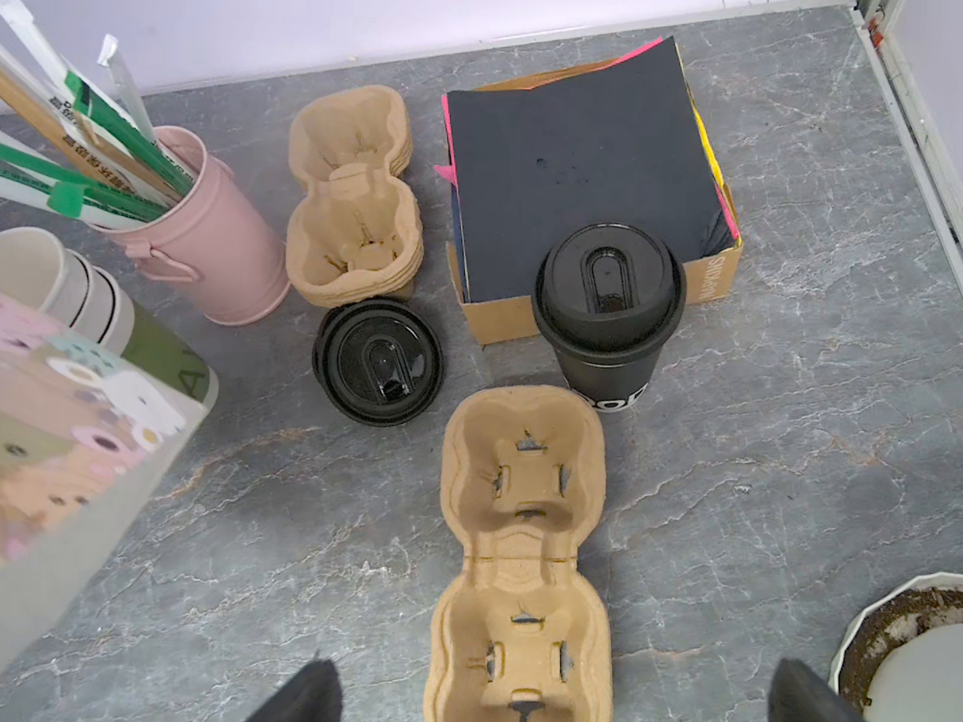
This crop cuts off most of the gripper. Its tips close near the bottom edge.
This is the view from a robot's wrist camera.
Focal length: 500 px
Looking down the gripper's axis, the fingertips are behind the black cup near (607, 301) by 214 mm.
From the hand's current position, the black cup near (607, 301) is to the right.
